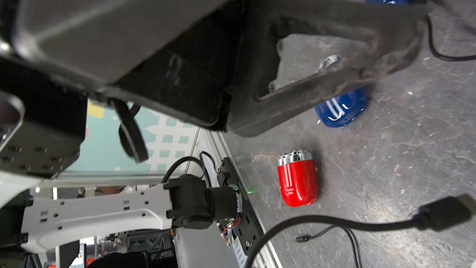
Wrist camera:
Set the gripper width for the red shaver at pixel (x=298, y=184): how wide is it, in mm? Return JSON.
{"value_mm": 49}
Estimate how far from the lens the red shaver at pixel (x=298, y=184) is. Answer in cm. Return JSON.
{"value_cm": 29.8}
